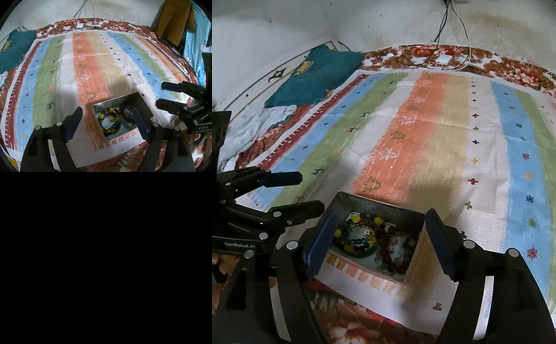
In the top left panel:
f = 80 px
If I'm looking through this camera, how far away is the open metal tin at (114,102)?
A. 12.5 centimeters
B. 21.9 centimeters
B
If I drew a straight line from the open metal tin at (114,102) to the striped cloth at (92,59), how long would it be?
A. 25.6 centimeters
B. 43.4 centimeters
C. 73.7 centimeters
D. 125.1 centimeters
A
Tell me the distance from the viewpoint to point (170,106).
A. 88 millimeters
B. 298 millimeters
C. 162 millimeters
A
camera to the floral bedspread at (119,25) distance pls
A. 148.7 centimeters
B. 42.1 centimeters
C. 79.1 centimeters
C
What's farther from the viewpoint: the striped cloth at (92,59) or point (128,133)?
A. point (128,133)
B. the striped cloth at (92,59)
B
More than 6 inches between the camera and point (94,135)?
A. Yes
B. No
A
